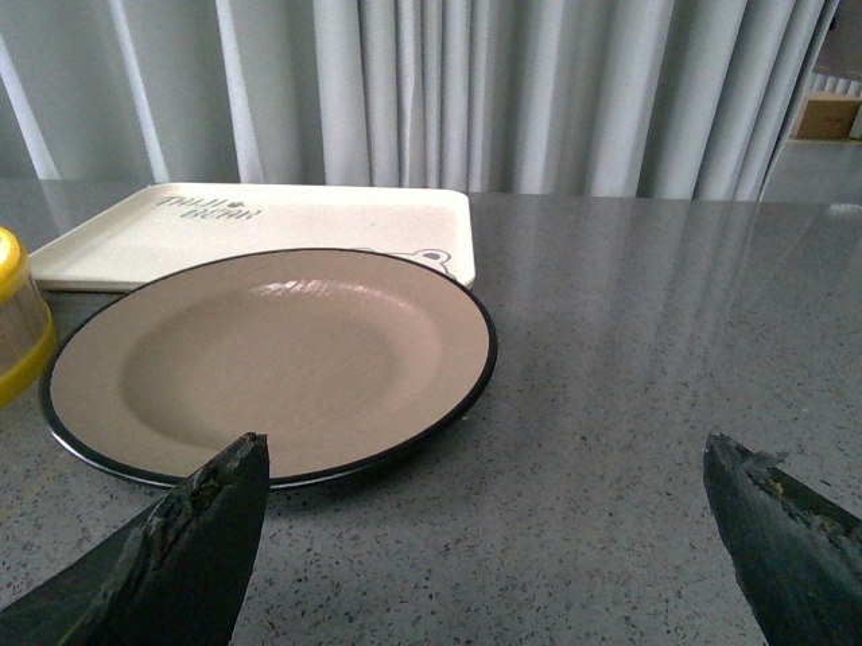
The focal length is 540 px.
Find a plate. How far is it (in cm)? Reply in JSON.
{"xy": [270, 357], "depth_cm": 32.3}
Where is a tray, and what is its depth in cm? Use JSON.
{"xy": [270, 224], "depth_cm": 57.3}
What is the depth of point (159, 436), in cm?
22.8
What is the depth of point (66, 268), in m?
0.464
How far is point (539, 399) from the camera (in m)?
0.322
